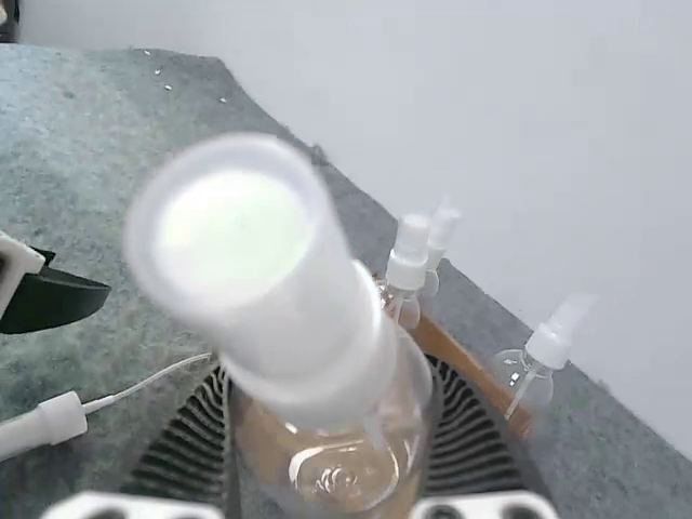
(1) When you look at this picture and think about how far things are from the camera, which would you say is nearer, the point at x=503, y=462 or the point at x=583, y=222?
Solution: the point at x=503, y=462
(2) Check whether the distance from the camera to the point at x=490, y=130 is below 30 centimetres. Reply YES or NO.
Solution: NO
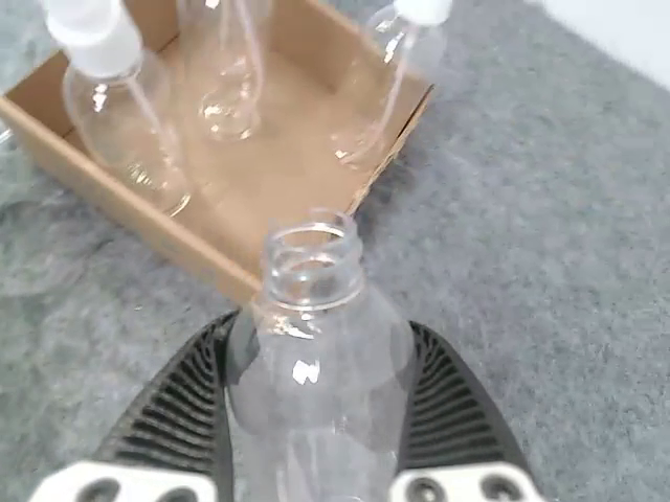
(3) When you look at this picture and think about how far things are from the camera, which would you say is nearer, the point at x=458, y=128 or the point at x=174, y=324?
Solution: the point at x=174, y=324
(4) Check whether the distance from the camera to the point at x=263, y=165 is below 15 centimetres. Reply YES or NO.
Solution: NO
